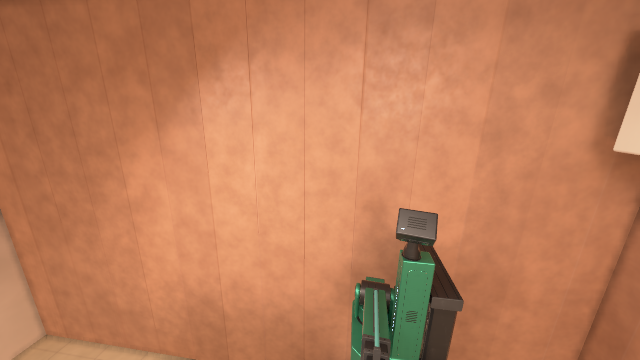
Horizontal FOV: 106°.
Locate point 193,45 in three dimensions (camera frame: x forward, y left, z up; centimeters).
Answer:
(129.7, 67.4, 71.7)

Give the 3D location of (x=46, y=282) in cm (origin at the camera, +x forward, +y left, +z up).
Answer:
(196.3, 220.8, -82.7)

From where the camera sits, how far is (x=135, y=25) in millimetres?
1312

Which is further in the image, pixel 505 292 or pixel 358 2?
pixel 505 292

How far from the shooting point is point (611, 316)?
4.250ft

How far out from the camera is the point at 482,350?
1548mm

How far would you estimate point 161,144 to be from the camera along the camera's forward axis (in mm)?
1482

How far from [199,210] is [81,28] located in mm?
1201

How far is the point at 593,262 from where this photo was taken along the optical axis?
4.270 feet

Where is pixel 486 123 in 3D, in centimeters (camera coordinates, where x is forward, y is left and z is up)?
(119.6, -81.9, 27.8)

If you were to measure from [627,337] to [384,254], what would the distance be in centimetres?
122.4

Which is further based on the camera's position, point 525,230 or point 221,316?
point 221,316

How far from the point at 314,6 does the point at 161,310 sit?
7.515ft

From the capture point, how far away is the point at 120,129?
1.50 meters

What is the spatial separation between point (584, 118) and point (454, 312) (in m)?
1.09

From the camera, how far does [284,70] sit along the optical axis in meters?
1.26

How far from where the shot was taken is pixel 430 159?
1.28 m

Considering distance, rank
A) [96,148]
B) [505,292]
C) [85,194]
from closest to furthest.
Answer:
[505,292]
[96,148]
[85,194]

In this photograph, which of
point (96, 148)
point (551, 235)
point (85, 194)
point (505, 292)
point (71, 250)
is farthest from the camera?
point (71, 250)

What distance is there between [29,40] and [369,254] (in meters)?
2.37

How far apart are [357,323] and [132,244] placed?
1629 mm

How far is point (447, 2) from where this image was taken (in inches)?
42.82

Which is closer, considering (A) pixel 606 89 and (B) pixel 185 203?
(A) pixel 606 89
